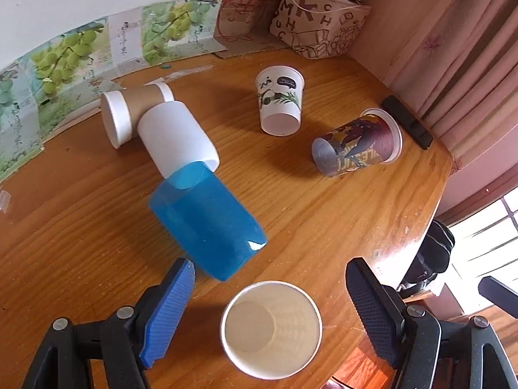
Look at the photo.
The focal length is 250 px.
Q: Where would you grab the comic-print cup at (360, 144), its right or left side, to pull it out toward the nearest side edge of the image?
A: right
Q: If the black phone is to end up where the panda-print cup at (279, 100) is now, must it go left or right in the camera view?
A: left
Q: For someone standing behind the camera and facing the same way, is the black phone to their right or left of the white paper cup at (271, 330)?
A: right
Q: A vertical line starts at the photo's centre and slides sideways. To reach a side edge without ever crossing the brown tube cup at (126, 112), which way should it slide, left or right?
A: right
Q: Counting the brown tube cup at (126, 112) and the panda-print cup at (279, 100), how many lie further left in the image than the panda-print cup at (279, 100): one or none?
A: one
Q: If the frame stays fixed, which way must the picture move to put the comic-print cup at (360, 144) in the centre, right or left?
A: left
